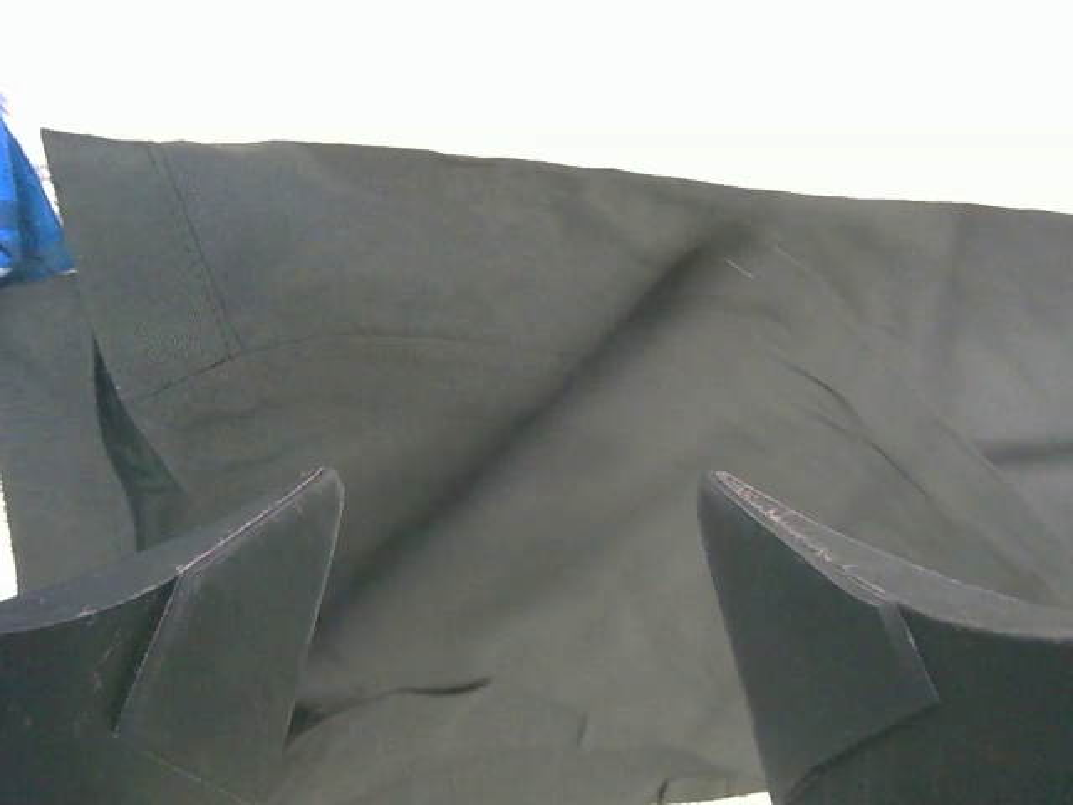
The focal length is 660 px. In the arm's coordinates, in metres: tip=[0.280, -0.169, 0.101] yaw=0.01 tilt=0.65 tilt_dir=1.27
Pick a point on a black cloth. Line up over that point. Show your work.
Black cloth: pixel (520, 351)
Going straight down, the gripper lands at: (466, 400)
Error right in the image ≈ 0.019 m
Error up in the image ≈ 0.017 m
Image right, in the arm's axes = (cos(yaw), sin(yaw)) = (cos(0.01), sin(0.01)) = (1.000, 0.010)
Image up, in the arm's axes = (-sin(yaw), cos(yaw)) = (-0.010, 1.000)
Move = error right × image right + error up × image up = 0.019 × (1.000, 0.010) + 0.017 × (-0.010, 1.000) = (0.019, 0.017) m
New position = tip + move = (0.280, -0.169) + (0.019, 0.017) = (0.299, -0.152) m
Distance to move = √(0.019² + 0.017²) = 0.025 m
Lined up to begin with (within 0.02 m)? 0.025 ≥ 0.02, so no
